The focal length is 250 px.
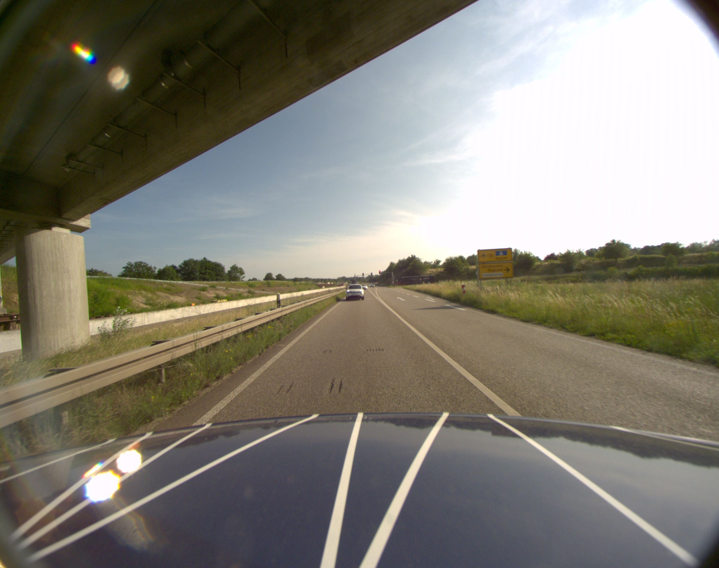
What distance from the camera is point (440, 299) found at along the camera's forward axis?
2182 cm

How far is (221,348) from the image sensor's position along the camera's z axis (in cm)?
528

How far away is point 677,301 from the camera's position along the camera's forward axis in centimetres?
814

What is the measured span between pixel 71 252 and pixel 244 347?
36.7 feet

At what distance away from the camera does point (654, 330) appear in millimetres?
6318

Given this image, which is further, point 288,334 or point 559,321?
point 559,321

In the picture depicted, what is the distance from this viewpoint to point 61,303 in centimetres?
1018

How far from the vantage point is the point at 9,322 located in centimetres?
2730

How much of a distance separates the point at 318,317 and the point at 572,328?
10040mm

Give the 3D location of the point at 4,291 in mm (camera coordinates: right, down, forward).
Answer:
(-39333, 548, 27890)

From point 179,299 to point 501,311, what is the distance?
69994 mm

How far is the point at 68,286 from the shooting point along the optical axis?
10.4m

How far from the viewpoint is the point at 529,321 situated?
9404mm

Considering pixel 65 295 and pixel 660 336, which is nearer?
pixel 660 336

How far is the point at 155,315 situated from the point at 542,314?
4871 cm

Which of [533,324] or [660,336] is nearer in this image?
[660,336]

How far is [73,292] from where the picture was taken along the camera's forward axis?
34.7 ft

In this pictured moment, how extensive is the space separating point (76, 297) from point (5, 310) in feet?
104

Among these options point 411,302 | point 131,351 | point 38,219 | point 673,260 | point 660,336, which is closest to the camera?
point 660,336

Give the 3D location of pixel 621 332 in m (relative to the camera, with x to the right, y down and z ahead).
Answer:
(6.66, 1.17, 6.45)

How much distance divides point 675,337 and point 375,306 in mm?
13590

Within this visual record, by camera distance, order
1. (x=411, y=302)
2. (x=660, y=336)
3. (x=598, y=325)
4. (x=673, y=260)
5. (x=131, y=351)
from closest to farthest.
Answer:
(x=660, y=336)
(x=598, y=325)
(x=131, y=351)
(x=411, y=302)
(x=673, y=260)

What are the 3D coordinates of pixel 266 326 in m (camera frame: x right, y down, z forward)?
(-3.40, 1.41, 9.07)
